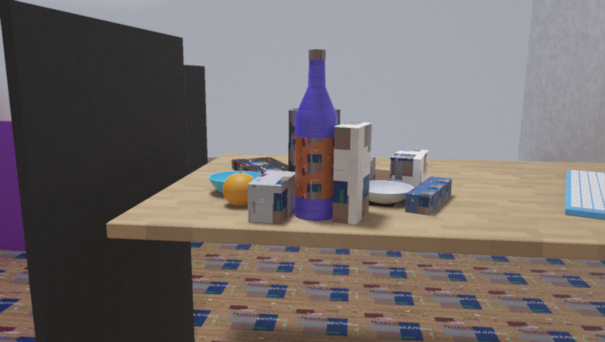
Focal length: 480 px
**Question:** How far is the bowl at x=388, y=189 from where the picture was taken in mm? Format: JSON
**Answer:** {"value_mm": 1048}

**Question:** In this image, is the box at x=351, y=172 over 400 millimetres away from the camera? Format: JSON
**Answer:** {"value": true}

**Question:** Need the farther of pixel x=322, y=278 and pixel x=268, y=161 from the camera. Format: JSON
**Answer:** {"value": "pixel x=322, y=278"}

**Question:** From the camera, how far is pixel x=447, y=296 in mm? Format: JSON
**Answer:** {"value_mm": 2183}

